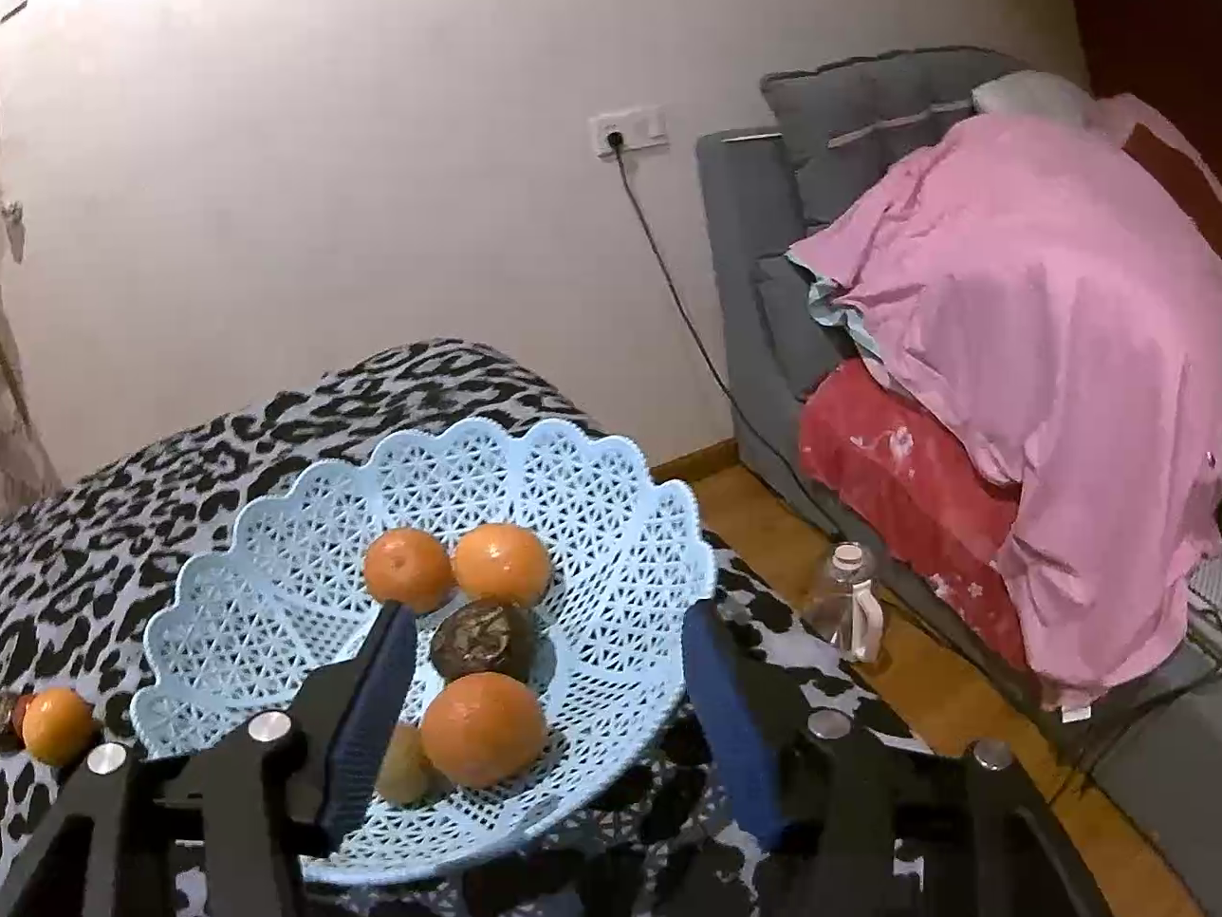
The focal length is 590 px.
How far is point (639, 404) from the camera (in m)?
1.414
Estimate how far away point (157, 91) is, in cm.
82.1
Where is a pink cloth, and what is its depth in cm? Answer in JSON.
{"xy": [1022, 274], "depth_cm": 58.2}
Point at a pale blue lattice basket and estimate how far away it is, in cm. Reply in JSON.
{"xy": [278, 605], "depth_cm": 24.3}
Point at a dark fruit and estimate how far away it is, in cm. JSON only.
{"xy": [490, 634], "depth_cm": 20.2}
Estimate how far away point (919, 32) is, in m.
1.152
